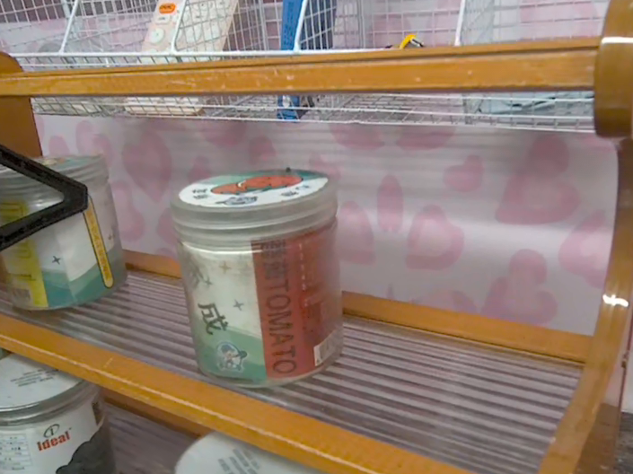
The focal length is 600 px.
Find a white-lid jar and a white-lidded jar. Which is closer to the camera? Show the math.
White-lid jar: pixel (258, 224), depth ≈ 27.4 cm
White-lidded jar: pixel (37, 412), depth ≈ 39.3 cm
Comparison: 27.4 < 39.3
Closer: white-lid jar
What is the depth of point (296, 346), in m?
0.30
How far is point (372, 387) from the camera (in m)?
0.30
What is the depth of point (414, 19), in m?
0.53
